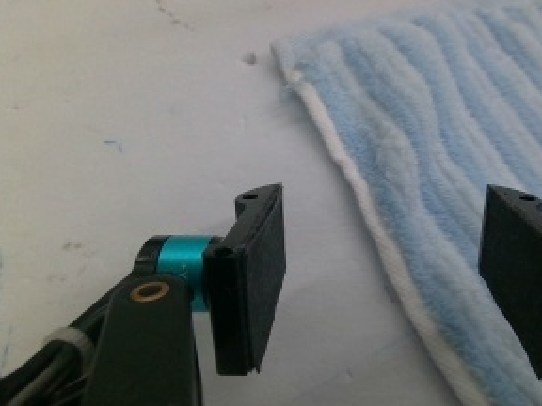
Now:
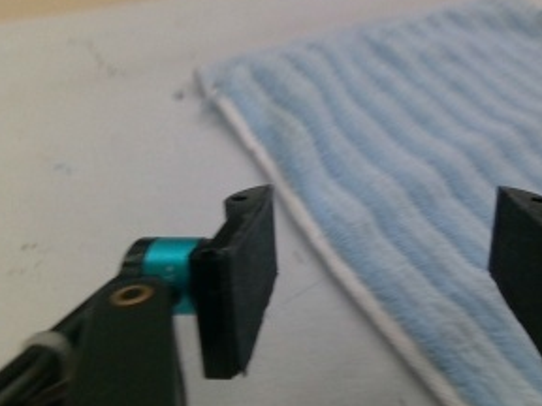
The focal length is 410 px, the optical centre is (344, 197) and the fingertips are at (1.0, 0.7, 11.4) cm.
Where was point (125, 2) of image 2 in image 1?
out of view
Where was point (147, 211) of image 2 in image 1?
[208, 211]
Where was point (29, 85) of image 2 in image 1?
[79, 32]
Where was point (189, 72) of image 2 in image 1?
[265, 41]
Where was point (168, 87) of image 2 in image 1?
[239, 47]
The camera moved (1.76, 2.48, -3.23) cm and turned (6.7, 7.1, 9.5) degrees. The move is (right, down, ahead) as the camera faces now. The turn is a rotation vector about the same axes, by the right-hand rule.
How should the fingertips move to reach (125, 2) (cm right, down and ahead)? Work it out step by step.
Same point in image 1: out of view, so can't triangulate
Estimated depth ≈ 23.6 cm
Right of the camera ≈ -12.8 cm
Down from the camera ≈ -11.3 cm
Offset = (right, down, depth) − fingertips = (-12.8, -11.3, 23.6) − (1.0, 0.7, 11.4) = (-13.8, -12.0, 12.2) cm
Would closing now pinch that exact spot? no
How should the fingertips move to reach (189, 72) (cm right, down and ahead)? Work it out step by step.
Same point in image 1: (265, 41)
Lens distortion: small
Without the rotation = (265, 41) rotated by (-6.7, -7.1, -9.5) degrees = (194, 108)
Parallax in y = 108 − 72 = 36 px
Pixels from centre = 108 − 197 = -89 px
Depth = (focal length × move down − pixels from centre × move ahead) ÷ parallax = (410 × 2.48 − (-89) × (-3.23)) ÷ 36 = (1016.8 − 287.47) ÷ 36 = 729.33 ÷ 36 = 20.3 cm
Right of the camera = (x − centre x) × depth ÷ focal length = (189 − 344) × 20.3 ÷ 410 = -7.7 cm
Down from the camera = (y − centre y) × depth ÷ focal length = (72 − 197) × 20.3 ÷ 410 = -6.2 cm
Offset = (right, down, depth) − fingertips = (-7.7, -6.2, 20.3) − (1.0, 0.7, 11.4) = (-8.7, -6.9, 8.9) cm
Would closing now pinch that exact spot? no
